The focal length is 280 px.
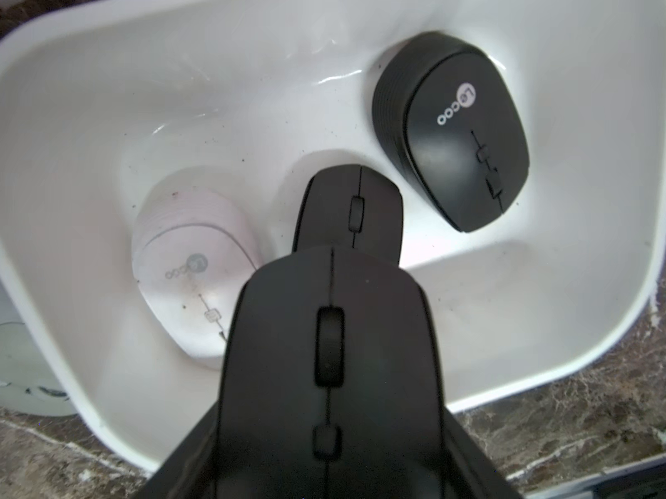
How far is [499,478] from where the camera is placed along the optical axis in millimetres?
62

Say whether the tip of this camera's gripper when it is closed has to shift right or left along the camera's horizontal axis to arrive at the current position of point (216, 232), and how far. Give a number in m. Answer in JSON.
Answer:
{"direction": "left", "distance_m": 0.052}

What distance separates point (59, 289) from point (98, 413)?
0.047 meters

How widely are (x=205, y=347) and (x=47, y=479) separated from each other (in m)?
0.165

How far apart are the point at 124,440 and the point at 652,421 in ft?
1.277

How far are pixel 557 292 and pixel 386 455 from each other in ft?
0.484

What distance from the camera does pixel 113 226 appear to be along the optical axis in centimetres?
13.1

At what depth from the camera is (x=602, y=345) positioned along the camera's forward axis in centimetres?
13.2

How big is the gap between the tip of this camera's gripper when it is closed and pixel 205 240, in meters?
0.085

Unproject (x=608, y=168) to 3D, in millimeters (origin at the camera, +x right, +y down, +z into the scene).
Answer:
(122, -34, 125)

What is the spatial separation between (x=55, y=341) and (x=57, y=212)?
0.044 m

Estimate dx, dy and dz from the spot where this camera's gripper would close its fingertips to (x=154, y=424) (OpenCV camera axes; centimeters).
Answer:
(-8.1, 2.6, 3.3)

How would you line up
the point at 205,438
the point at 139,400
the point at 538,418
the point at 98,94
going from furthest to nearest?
1. the point at 538,418
2. the point at 139,400
3. the point at 98,94
4. the point at 205,438

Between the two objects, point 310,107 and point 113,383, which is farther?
point 310,107

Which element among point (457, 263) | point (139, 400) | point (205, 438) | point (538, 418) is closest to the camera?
point (205, 438)

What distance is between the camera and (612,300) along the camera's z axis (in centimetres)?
13.3

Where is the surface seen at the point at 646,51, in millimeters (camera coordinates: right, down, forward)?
(108, -64, 98)

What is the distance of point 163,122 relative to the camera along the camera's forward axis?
0.137m

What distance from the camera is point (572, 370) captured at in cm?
13.4

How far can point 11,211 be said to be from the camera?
0.089 metres

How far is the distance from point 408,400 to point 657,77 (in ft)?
0.440

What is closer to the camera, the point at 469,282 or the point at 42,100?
the point at 42,100

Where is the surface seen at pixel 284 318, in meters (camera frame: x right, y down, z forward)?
(-0.013, 0.017, 0.076)

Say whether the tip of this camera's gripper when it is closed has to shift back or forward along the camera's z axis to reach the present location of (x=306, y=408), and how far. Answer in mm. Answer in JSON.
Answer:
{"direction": "back", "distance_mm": 26}

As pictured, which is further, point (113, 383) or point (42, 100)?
point (113, 383)

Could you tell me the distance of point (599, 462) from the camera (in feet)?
0.818

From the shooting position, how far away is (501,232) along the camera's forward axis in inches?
7.01
